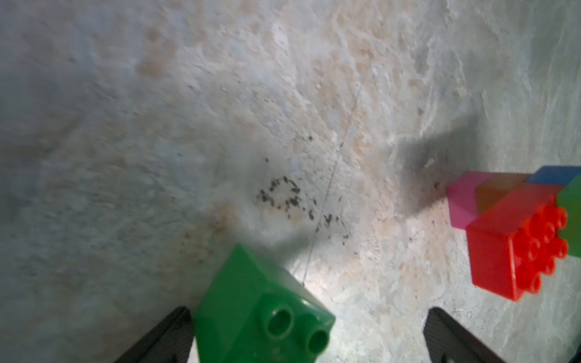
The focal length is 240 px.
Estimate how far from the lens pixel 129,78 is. About 8.9 centimeters.
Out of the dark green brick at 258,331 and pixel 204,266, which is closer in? The dark green brick at 258,331.
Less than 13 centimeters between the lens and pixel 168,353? Yes.
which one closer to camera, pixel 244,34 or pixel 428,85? Pixel 244,34.
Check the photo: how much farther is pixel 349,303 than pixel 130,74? About 4.9 centimeters.
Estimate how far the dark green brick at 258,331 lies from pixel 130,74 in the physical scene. About 9.1 centimeters.
